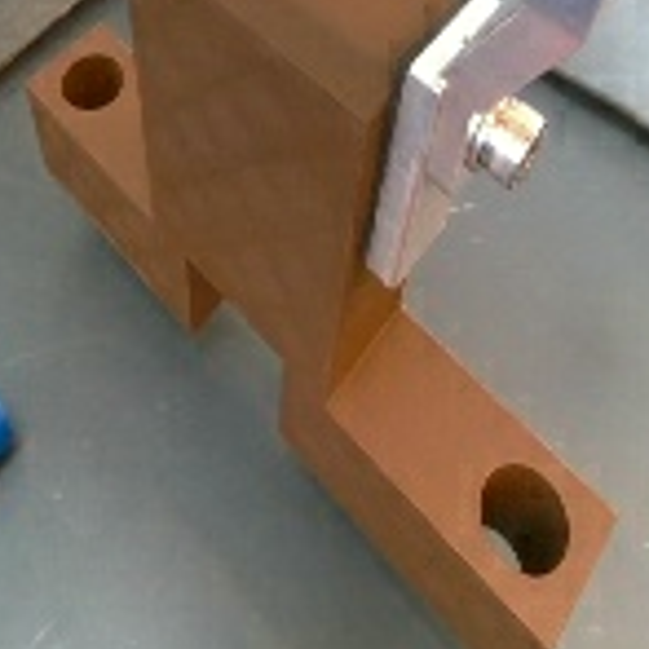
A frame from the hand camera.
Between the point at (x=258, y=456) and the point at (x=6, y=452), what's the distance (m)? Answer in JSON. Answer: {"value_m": 0.075}
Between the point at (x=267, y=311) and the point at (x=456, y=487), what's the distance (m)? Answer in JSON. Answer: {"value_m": 0.056}
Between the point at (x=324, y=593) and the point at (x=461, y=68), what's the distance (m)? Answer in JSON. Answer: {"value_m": 0.120}
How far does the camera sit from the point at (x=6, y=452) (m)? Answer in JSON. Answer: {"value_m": 0.198}
